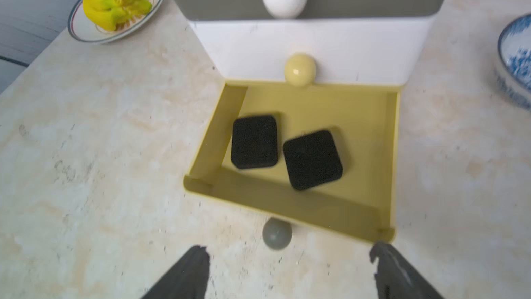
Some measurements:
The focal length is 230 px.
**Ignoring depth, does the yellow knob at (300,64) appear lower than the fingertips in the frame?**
No.

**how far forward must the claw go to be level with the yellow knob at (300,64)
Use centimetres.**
Around 12.4 centimetres.

